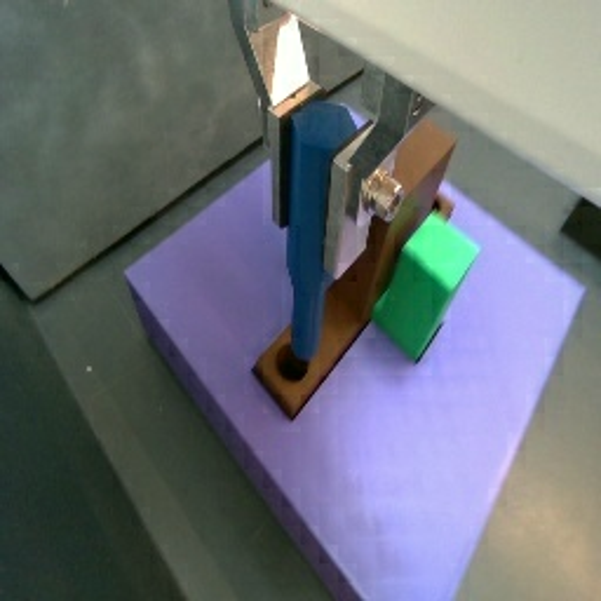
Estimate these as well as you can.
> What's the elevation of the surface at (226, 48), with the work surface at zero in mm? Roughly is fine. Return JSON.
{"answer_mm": 64}
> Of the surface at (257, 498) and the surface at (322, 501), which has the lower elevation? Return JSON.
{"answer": "surface at (257, 498)"}
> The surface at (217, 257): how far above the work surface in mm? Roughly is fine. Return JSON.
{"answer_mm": 53}
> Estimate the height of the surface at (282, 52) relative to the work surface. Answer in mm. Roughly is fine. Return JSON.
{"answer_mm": 186}
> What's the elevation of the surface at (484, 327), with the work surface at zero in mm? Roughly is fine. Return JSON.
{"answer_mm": 53}
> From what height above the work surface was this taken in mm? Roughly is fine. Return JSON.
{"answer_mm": 244}
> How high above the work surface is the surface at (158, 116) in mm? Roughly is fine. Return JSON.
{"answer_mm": 49}
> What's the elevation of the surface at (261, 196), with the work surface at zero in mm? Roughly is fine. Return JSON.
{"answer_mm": 54}
